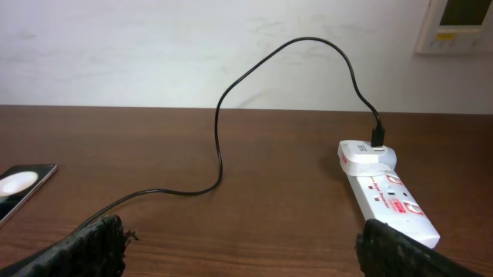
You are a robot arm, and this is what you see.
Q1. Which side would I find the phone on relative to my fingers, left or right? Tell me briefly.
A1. The phone is positioned to the gripper's left.

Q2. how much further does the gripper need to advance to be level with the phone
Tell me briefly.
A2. The along-axis distance from the fingertips to the phone works out to 24.4 cm.

